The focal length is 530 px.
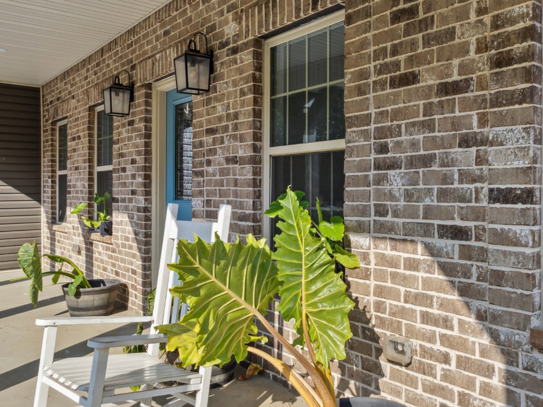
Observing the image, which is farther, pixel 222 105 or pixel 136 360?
pixel 222 105

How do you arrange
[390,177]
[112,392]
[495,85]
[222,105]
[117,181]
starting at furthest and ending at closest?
[117,181] → [222,105] → [112,392] → [390,177] → [495,85]

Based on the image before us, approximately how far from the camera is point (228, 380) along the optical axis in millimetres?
3331

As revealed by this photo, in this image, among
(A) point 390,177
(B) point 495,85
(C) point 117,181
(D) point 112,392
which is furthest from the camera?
(C) point 117,181

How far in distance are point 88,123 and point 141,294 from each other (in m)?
2.39

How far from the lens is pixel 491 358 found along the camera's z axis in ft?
6.42

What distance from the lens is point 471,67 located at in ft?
6.59

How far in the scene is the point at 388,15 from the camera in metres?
2.39

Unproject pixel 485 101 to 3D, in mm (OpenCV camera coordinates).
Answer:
(828, -395, 1954)

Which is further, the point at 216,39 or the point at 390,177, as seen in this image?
the point at 216,39

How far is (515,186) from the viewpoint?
184 centimetres

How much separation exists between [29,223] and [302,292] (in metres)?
7.11

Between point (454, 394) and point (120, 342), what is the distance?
1360 mm

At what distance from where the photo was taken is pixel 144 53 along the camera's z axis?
4.91m

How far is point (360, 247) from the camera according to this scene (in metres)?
2.56

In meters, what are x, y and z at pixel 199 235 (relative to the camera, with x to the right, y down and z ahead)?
(-0.36, 0.17, 2.92)

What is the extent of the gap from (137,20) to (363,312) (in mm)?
3633

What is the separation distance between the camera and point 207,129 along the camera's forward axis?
3936 mm

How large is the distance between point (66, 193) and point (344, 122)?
5.55 metres

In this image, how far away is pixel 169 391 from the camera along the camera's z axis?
2.43 m

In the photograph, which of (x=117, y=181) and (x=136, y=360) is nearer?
(x=136, y=360)

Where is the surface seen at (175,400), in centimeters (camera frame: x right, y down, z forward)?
(-46, 99, 283)

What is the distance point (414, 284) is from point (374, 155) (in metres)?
0.63
